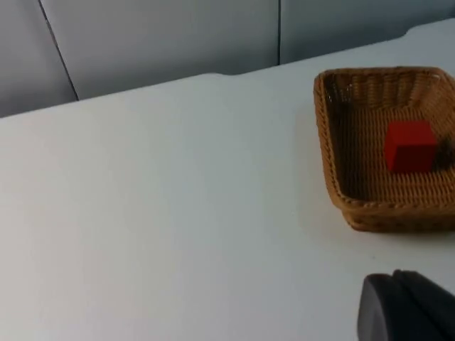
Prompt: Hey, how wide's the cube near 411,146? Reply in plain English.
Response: The width across the cube near 411,146 works out to 6.6 centimeters.

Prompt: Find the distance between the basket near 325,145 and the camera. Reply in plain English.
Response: Looking through the camera, the basket near 325,145 is about 56.1 centimeters away.

